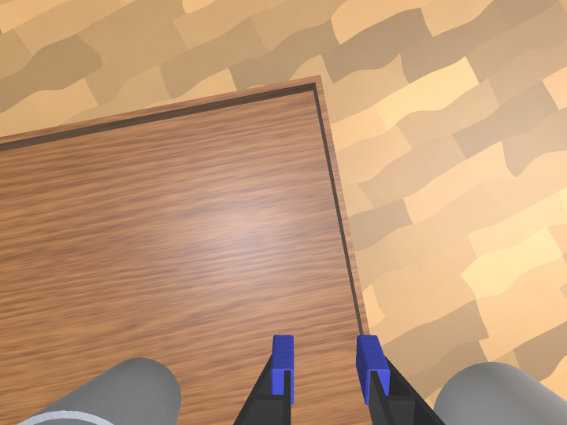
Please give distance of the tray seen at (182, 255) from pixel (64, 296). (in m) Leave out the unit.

0.074

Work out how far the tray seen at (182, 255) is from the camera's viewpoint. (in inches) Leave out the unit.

9.6

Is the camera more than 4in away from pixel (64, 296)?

yes

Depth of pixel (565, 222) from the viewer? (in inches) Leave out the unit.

9.7

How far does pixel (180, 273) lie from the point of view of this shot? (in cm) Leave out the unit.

24.4

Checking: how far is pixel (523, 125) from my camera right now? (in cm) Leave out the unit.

24.6

